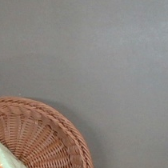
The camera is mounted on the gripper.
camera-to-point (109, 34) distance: 0.585 m.
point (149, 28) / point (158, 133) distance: 0.196 m.
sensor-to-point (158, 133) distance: 0.605 m.
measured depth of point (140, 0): 0.585 m.
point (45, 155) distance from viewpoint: 0.581 m.
